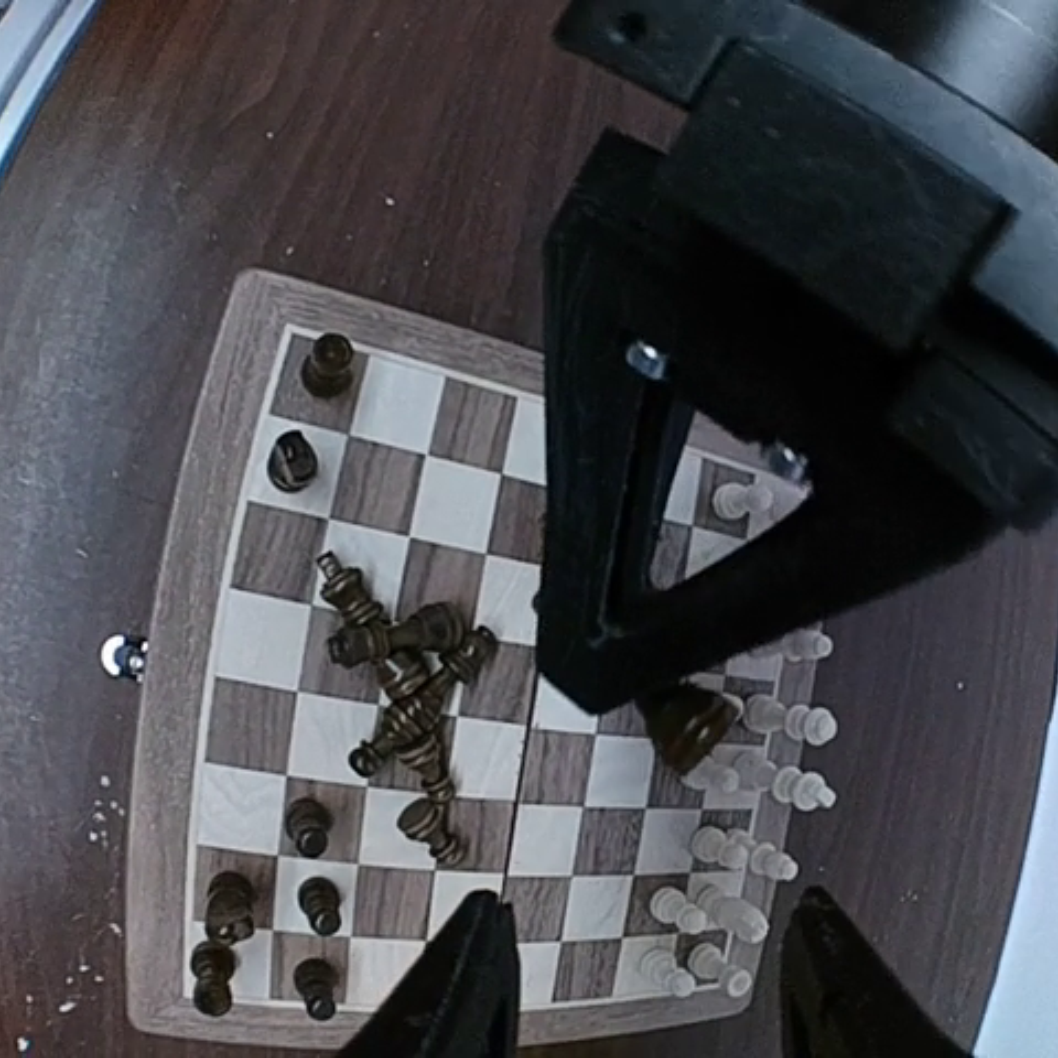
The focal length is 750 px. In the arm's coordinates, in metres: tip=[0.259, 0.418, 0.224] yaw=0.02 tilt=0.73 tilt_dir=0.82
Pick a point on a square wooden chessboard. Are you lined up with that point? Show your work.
Square wooden chessboard: at (578, 825)
Where the gripper would land if lowered vertically: (379, 727)
Error right in the image: about 0.080 m
Error up in the image: about -0.050 m
Image right, in the arm's axes = (cos(yaw), sin(yaw)) = (cos(0.02), sin(0.02)) = (1.000, 0.020)
Image up, in the arm's axes = (-sin(yaw), cos(yaw)) = (-0.020, 1.000)
Move = error right * image right + error up * image up = 0.080 * (1.000, 0.020) + (-0.050) * (-0.020, 1.000) = (0.081, -0.048) m
Target = tip + move = (0.259, 0.418) + (0.081, -0.048) = (0.340, 0.370) m
Length of the move = sqrt(0.081^2 + (-0.048)^2) = 0.094 m
Lined up (within 0.02 m)? 0.094 >= 0.02, so no
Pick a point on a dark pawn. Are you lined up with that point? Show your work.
Dark pawn: at (325, 373)
Where the gripper would land if lowered vertically: (379, 727)
Error right in the image: about -0.022 m
Error up in the image: about 0.115 m
Image right, in the arm's axes = (cos(yaw), sin(yaw)) = (cos(0.02), sin(0.02)) = (1.000, 0.020)
Image up, in the arm's axes = (-sin(yaw), cos(yaw)) = (-0.020, 1.000)
Move = error right * image right + error up * image up = -0.022 * (1.000, 0.020) + 0.115 * (-0.020, 1.000) = (-0.024, 0.115) m
Target = tip + move = (0.259, 0.418) + (-0.024, 0.115) = (0.235, 0.533) m
Length of the move = sqrt((-0.024)^2 + 0.115^2) = 0.117 m
Lined up (within 0.02 m)? 0.117 >= 0.02, so no
